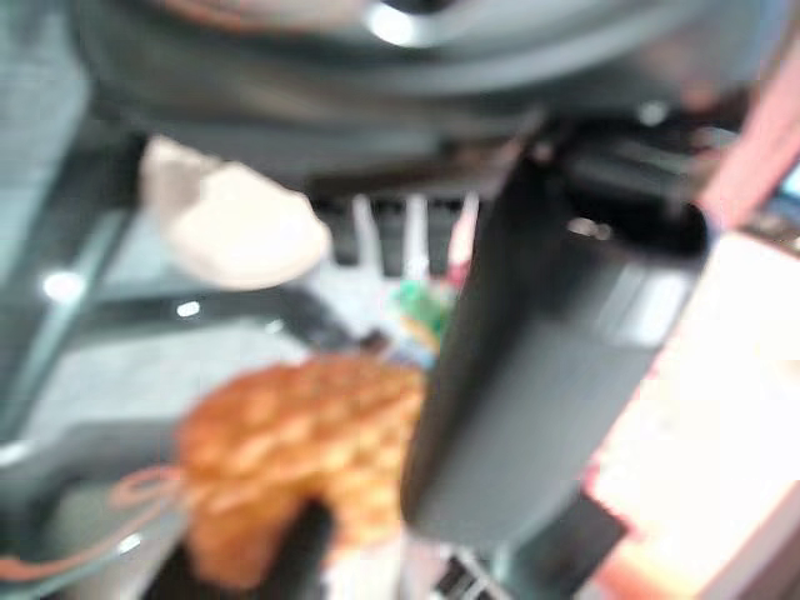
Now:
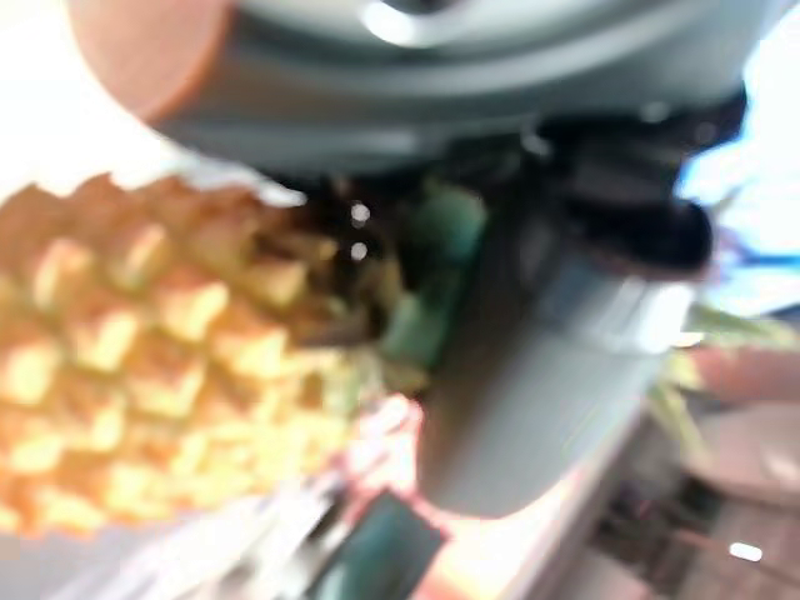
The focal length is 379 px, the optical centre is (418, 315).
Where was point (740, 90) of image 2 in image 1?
on the gripper
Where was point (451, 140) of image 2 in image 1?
on the gripper
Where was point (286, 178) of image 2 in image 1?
on the gripper
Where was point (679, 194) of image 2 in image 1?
on the gripper
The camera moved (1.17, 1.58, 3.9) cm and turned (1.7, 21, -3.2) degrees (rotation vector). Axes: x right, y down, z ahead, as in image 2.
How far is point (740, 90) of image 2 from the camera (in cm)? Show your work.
Match in image 1: it moves with the camera, so can't triangulate
Estimated depth ≈ 6.2 cm
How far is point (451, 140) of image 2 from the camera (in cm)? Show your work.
Match in image 1: it moves with the camera, so can't triangulate
Estimated depth ≈ 6.2 cm
